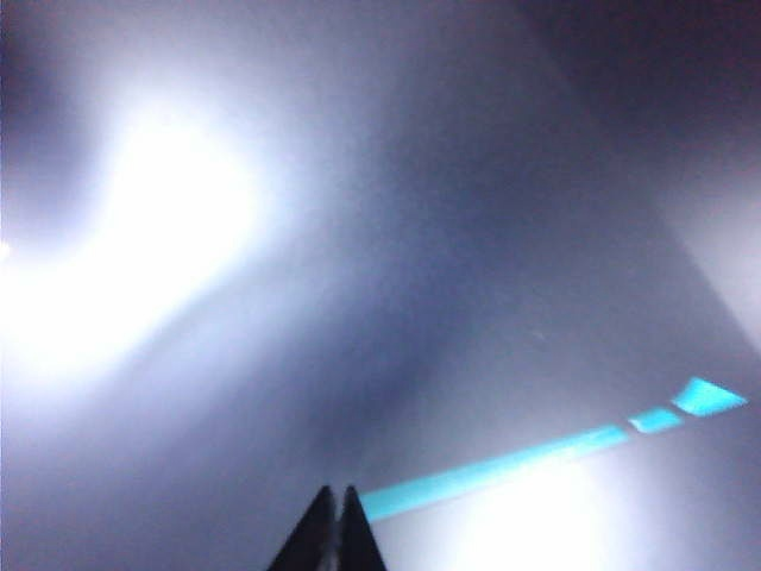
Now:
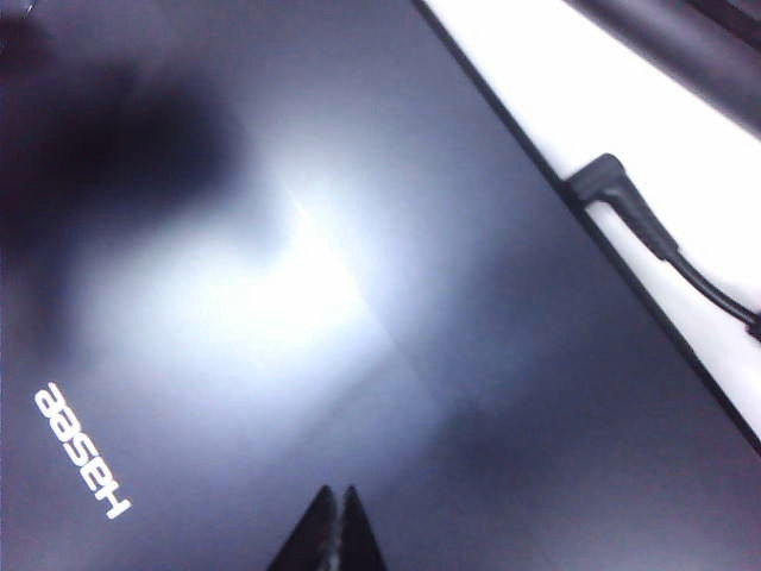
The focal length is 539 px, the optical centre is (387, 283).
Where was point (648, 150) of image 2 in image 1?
out of view
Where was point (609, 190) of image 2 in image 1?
out of view
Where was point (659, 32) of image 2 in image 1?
out of view
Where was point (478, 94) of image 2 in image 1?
out of view
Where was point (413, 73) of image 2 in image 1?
out of view
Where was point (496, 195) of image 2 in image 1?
out of view
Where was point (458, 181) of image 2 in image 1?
out of view
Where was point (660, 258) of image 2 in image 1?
out of view
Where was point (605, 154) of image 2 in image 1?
out of view
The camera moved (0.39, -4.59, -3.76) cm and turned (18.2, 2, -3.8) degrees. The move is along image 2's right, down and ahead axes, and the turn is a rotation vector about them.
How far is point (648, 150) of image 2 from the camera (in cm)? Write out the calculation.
Match in image 1: out of view, so can't triangulate
Depth by eye: about 17.2 cm
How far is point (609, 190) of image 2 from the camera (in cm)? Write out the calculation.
Match in image 1: out of view, so can't triangulate
Depth by eye: about 16.6 cm
